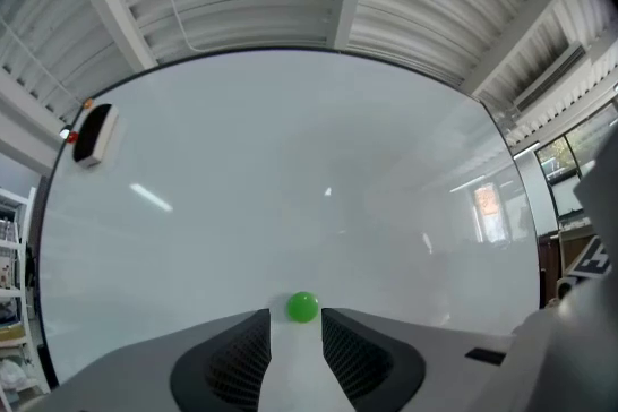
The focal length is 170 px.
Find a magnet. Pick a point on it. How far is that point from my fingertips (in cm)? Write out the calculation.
Where the fingertips would meet: pixel (310, 302), depth: about 11.0 cm
Magnet: pixel (301, 307), depth: about 15.9 cm
Forward = object depth - fingertip depth = 15.9 - 11.0 = 4.9 cm
Right of the fingertips: about -0.6 cm
Down from the fingertips: about 2.9 cm
Straight-line distance = sqrt(forward^2 + right^2 + down^2) = sqrt(4.9^2 + (-0.6)^2 + 2.9^2) = 5.7 cm
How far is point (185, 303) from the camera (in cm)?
15.4
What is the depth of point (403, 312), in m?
0.174
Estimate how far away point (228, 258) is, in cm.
16.9
